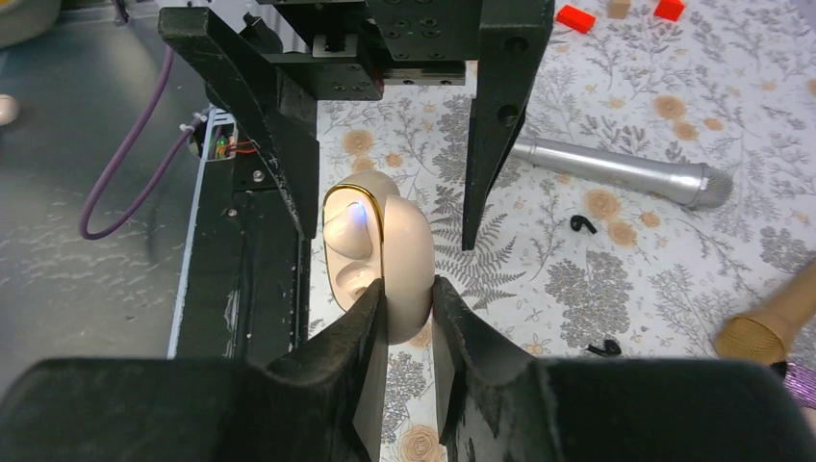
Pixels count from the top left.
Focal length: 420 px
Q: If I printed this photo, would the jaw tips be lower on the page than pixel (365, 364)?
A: No.
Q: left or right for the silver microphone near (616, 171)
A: Right.
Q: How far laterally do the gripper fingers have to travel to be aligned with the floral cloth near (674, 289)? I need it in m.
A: 0.274 m right.
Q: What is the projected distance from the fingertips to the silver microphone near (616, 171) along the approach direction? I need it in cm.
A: About 27.0 cm.
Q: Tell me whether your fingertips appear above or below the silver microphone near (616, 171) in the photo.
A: Below.
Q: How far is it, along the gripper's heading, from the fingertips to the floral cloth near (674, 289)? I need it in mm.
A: About 152 mm.
